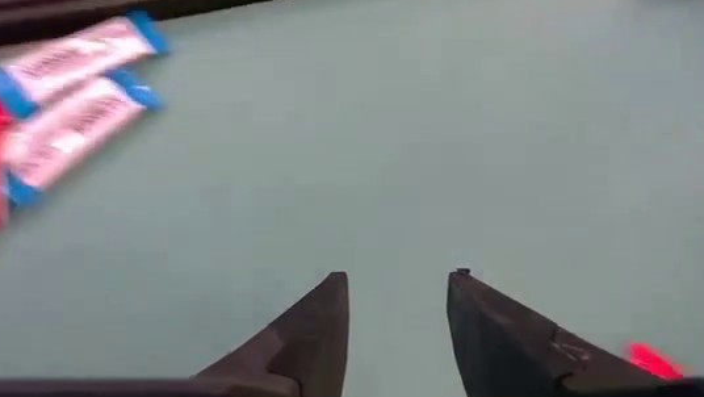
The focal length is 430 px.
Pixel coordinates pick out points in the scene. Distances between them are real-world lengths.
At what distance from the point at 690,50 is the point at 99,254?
56.9 centimetres

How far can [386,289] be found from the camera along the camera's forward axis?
0.854 ft

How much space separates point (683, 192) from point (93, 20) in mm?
472

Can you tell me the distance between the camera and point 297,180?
0.274 meters

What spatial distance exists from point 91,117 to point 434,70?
9.45 inches

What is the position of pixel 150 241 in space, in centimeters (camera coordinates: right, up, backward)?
(-11.3, -2.4, -23.9)

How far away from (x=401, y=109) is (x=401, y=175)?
0.177 feet

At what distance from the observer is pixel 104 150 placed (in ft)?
0.825

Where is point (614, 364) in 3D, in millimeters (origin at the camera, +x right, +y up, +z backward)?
(38, -24, -60)

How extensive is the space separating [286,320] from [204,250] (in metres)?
0.182

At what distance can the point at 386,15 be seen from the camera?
13.76 inches

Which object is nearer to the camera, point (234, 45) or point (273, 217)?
point (273, 217)

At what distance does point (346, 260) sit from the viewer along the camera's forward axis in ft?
0.858

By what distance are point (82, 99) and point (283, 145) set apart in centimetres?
11.8

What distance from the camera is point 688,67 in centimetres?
43.2

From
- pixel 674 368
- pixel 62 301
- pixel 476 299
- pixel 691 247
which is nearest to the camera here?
pixel 476 299

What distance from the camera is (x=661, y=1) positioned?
46.5 centimetres

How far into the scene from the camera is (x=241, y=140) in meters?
0.276

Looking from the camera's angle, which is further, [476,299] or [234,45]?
[234,45]

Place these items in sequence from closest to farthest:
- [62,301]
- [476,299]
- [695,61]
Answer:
[476,299]
[62,301]
[695,61]

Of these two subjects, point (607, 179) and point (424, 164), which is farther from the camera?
point (607, 179)

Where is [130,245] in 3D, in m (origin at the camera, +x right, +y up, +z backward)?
(-0.122, -0.026, -0.235)

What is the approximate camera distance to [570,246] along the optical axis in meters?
0.307
